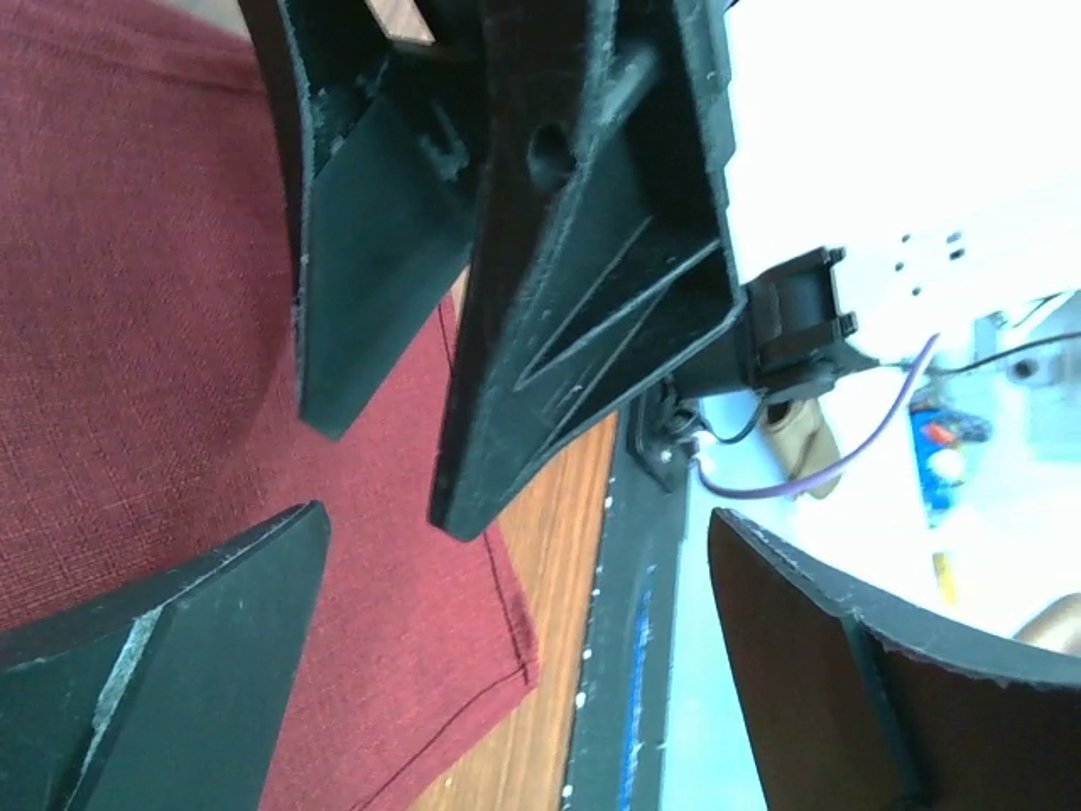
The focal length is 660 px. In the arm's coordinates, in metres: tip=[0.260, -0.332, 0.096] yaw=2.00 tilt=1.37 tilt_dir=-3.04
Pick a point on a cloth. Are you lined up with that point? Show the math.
Cloth: pixel (156, 440)
Going straight down, the gripper lands at: (270, 547)
Offset right in the image ≈ -0.039 m
Offset up in the image ≈ 0.022 m
Image right, in the arm's axes = (cos(yaw), sin(yaw)) = (cos(2.00), sin(2.00)) = (-0.416, 0.909)
Image up, in the arm's axes = (-sin(yaw), cos(yaw)) = (-0.909, -0.416)
Move = offset right × image right + offset up × image up = -0.039 × (-0.416, 0.909) + 0.022 × (-0.909, -0.416) = (-0.004, -0.045) m
New position = tip + move = (0.260, -0.332) + (-0.004, -0.045) = (0.256, -0.377) m
Distance to move = √((-0.004)² + (-0.045)²) = 0.045 m
Lined up (within 0.02 m)? 0.045 ≥ 0.02, so no
